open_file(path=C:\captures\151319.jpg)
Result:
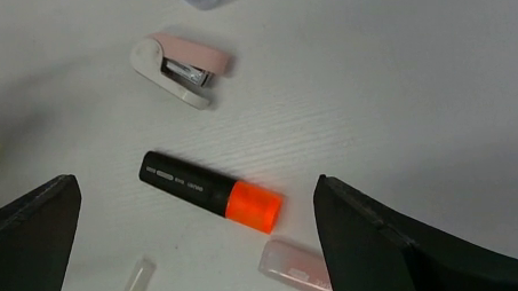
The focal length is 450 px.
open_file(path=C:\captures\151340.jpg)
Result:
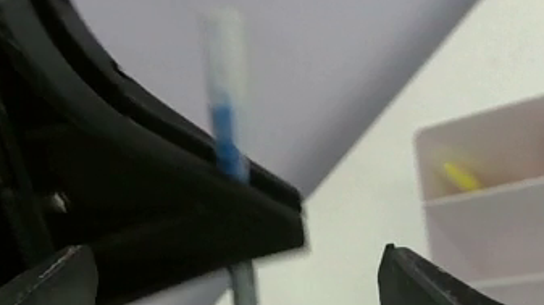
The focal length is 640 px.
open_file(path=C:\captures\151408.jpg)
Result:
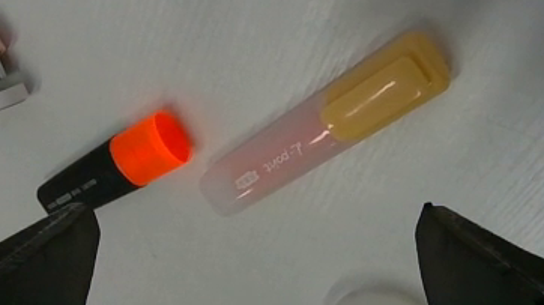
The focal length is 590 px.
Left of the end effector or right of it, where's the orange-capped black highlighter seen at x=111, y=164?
From the hand's current position, the orange-capped black highlighter seen at x=111, y=164 is to the left.
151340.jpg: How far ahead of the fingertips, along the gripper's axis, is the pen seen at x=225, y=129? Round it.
Along the gripper's pointing direction, the pen seen at x=225, y=129 lies ahead of the fingertips by 2 inches.
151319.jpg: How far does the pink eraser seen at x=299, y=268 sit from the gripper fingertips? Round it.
The gap between the jaw tips and the pink eraser seen at x=299, y=268 is about 7 inches.
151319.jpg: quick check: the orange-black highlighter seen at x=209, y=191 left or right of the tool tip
Relative to my fingers, the orange-black highlighter seen at x=209, y=191 is on my right.
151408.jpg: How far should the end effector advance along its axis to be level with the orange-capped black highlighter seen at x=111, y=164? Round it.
The forward offset of the orange-capped black highlighter seen at x=111, y=164 from the gripper's fingertips along the gripper's pointing direction is 3 inches.
